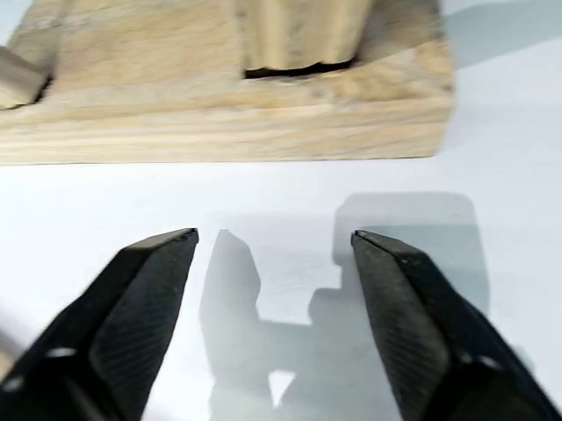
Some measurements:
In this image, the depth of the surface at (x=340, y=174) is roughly 4.6 in.
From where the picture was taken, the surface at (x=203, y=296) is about 4.3 in away.
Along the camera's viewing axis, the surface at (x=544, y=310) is 3.3 in out.
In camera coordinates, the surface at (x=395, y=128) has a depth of 3.7 in.
